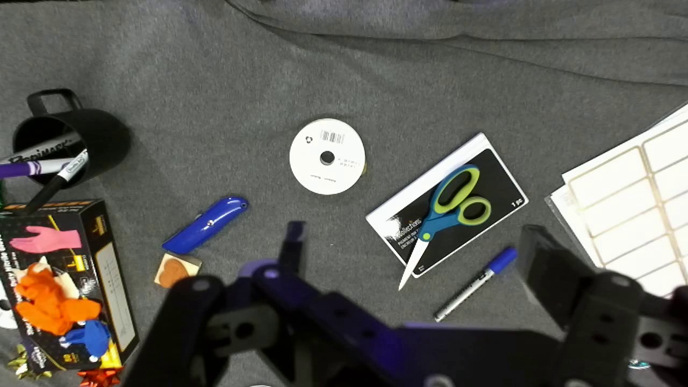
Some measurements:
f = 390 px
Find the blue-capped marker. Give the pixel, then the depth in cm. x=475, y=285, 59.6 centimetres
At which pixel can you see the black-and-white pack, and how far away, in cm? x=410, y=220, 55.5 centimetres
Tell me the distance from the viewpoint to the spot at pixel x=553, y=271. 13.6 centimetres
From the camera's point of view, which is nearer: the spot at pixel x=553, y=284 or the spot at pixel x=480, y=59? the spot at pixel x=553, y=284
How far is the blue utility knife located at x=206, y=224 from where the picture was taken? 55.4 centimetres
